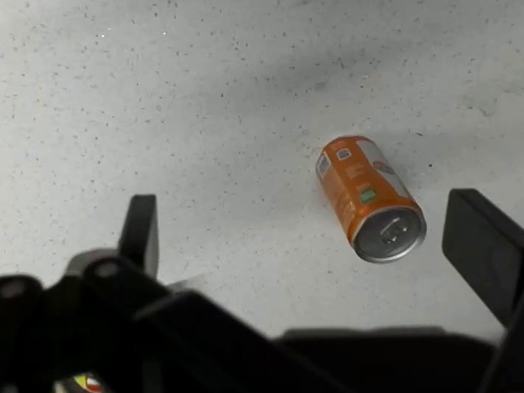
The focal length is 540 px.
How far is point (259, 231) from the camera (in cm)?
49.6
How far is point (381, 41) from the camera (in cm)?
41.6
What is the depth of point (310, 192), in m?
0.478
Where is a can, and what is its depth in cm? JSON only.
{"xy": [363, 187], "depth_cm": 40.0}
